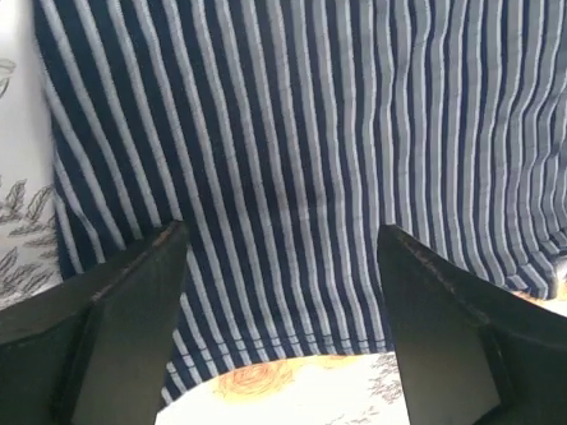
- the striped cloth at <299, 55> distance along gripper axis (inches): 1.2
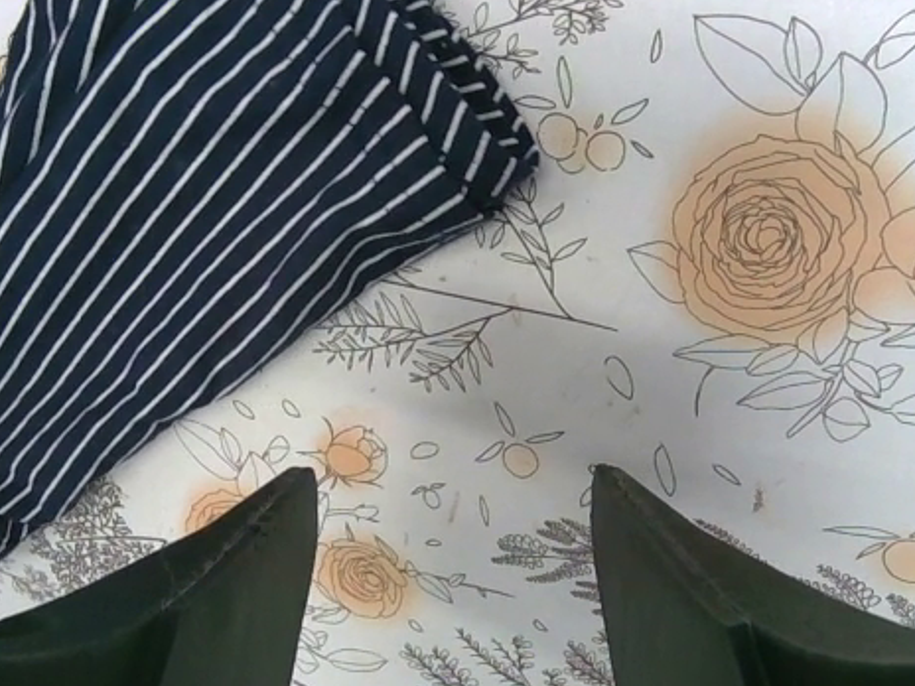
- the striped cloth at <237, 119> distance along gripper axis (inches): 2.6
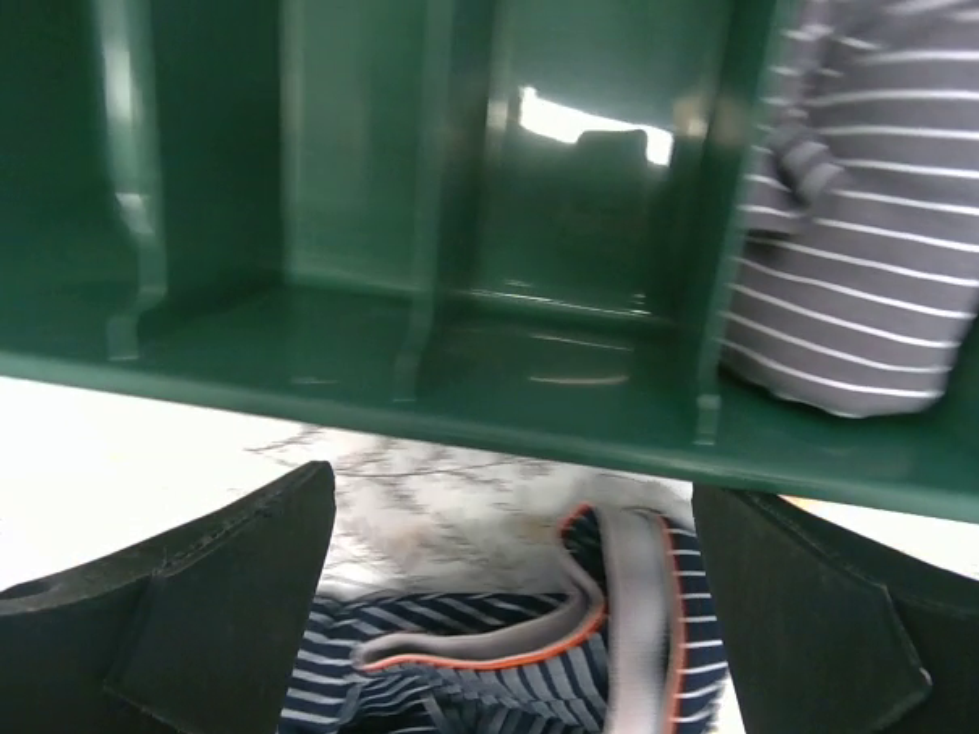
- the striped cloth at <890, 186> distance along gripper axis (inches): 1.0
